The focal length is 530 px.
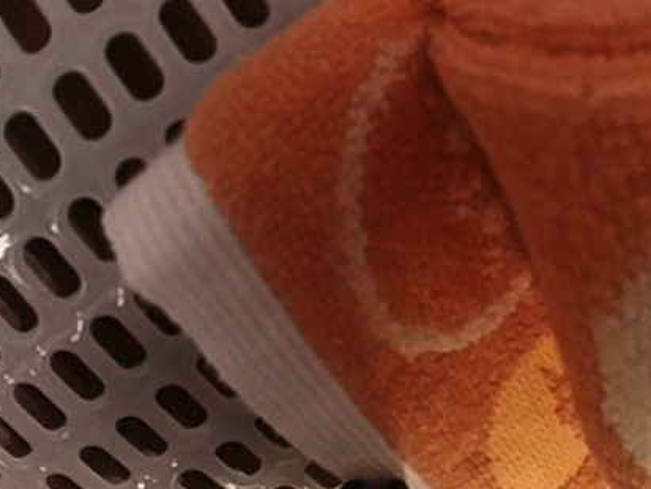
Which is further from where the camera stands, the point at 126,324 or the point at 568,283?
the point at 126,324

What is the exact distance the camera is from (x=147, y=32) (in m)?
0.070

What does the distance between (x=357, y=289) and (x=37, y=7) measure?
0.062 m

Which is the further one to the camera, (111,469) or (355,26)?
(111,469)

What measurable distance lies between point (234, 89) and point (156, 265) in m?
0.024

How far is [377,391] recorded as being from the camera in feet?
0.264

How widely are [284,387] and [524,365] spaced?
43 millimetres

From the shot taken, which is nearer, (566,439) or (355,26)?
(355,26)

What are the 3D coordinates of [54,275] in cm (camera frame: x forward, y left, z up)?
(7.6, 4.2, -0.5)

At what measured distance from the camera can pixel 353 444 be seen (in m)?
0.085

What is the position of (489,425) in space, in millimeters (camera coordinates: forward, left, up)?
(90, -29, -33)

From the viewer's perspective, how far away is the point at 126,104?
0.072 m

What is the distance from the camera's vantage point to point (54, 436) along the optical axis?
8.0 cm

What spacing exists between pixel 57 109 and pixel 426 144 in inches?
2.07

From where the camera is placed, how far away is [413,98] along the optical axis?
0.062 meters

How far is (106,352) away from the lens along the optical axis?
0.264 ft

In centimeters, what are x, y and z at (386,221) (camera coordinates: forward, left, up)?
(6.9, -0.8, 0.3)

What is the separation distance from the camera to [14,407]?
7.7cm

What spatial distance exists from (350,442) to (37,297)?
0.184 feet

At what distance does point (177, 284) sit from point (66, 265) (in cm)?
2.3

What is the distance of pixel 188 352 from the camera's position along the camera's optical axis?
0.085 m
